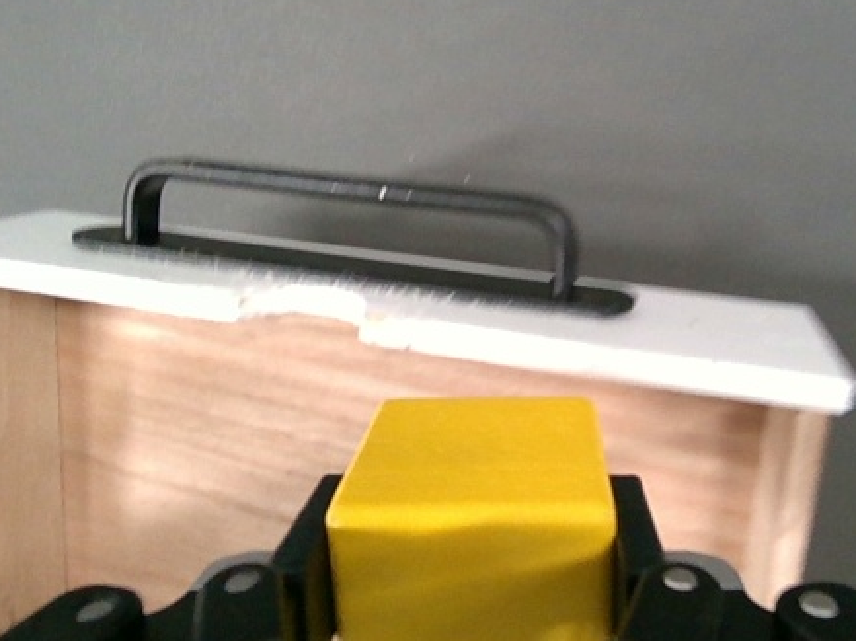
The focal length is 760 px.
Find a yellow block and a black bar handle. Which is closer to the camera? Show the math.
Yellow block: pixel (472, 519), depth ≈ 12.5 cm
Black bar handle: pixel (143, 195), depth ≈ 26.6 cm
Depths: 12.5 < 26.6
Closer: yellow block
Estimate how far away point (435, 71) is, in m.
0.379
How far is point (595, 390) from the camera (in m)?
0.284
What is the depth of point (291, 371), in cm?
30.7
